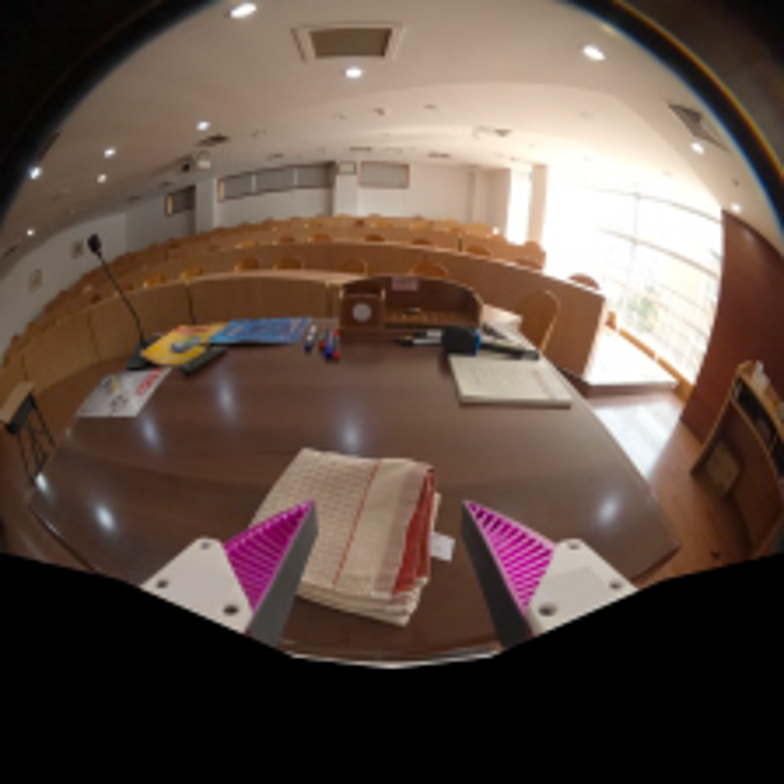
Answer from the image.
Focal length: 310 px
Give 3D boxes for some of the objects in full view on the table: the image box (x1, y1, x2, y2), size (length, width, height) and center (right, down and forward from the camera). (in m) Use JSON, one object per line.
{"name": "folded beige cloth", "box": [256, 448, 438, 626], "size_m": [0.199, 0.171, 0.056], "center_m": [-0.057, 0.147, 0.304]}

